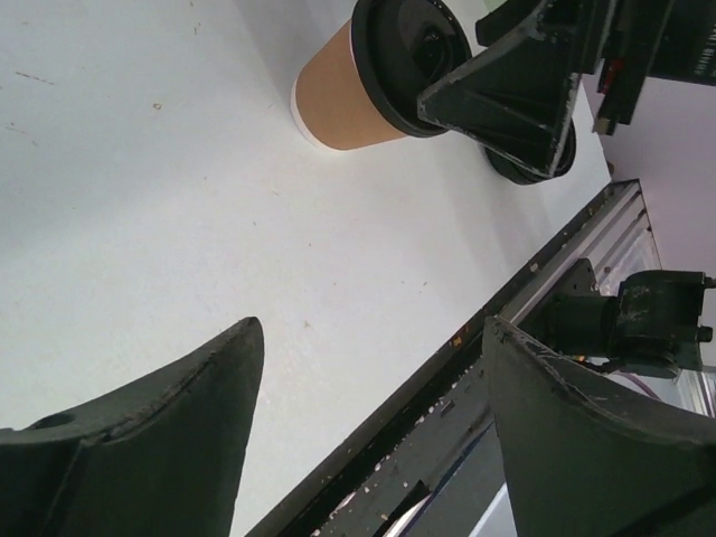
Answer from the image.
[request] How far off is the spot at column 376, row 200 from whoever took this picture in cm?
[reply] 37.7cm
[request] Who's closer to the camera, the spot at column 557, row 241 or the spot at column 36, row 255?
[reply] The spot at column 36, row 255
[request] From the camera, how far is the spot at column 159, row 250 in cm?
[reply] 27.6cm
